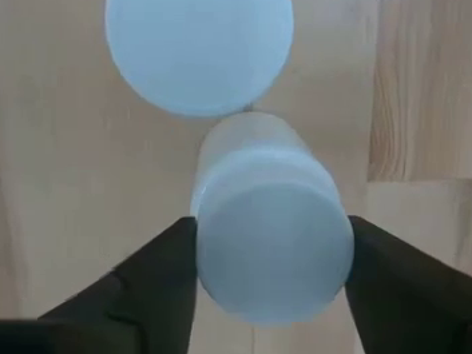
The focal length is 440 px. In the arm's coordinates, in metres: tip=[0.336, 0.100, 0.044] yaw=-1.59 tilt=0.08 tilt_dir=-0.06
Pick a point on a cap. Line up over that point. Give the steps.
Cap: at (215, 255)
Spot straight below the gripper: (269, 234)
Error right in the image ≈ -0.012 m
Error up in the image ≈ 0.002 m
Image right, in the arm's axes = (cos(yaw), sin(yaw)) = (cos(-1.59), sin(-1.59)) = (-0.019, -1.000)
Image up, in the arm's axes = (-sin(yaw), cos(yaw)) = (1.000, -0.019)
Move = error right × image right + error up × image up = -0.012 × (-0.019, -1.000) + 0.002 × (1.000, -0.019) = (0.002, 0.012) m
Target = tip + move = (0.336, 0.100) + (0.002, 0.012) = (0.338, 0.112) m
Length of the move = √(0.002² + 0.012²) = 0.012 m
Lined up before the move (within 0.02 m)? 0.012 < 0.02, so yes
